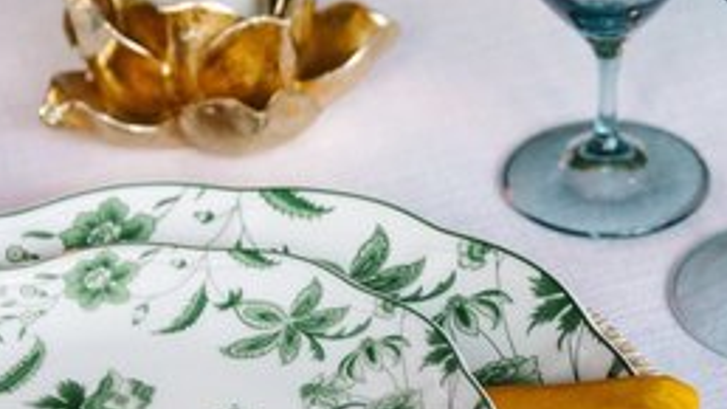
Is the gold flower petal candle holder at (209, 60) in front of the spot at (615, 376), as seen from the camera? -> no
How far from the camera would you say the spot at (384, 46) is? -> 107.7 cm
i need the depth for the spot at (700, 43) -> 109.4 cm
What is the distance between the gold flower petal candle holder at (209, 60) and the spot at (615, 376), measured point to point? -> 22.4 cm
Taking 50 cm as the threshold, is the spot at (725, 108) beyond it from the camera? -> yes
